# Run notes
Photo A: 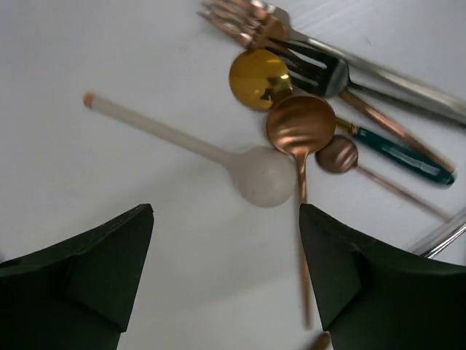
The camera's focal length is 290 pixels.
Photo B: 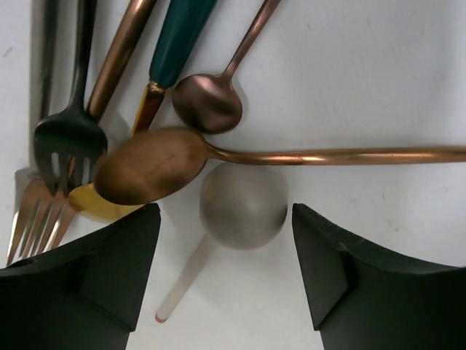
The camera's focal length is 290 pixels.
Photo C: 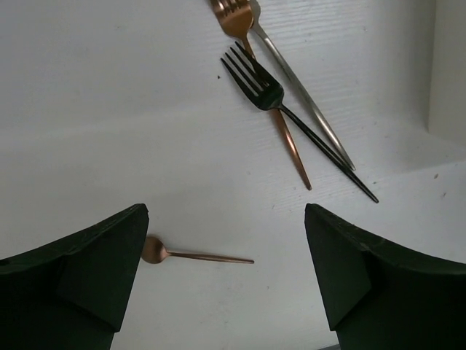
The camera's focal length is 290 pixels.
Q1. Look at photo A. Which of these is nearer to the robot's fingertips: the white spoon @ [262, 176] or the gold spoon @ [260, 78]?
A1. That's the white spoon.

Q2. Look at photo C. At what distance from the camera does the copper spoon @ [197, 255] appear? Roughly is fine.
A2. It's about 30 cm away.

